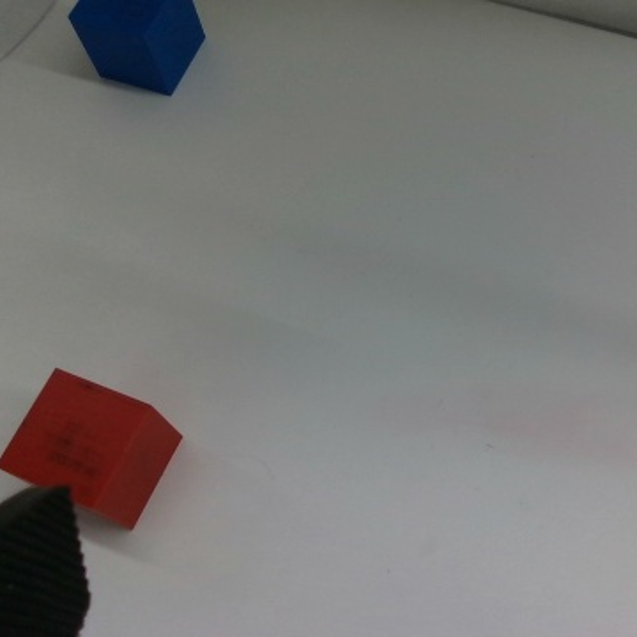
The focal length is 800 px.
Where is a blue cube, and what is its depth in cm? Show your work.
Position in the image: (138, 34)
Edges: (84, 47), (199, 47)
Span in pixels = 199 - 84 = 115 px
Real span ≈ 6.8 cm
Depth = focal length · real span / span in pixels = 800 · 6.8 / 115 = 47.3 cm
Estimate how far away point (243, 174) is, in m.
0.473
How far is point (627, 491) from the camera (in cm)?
38.1
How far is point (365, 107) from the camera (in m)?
0.489
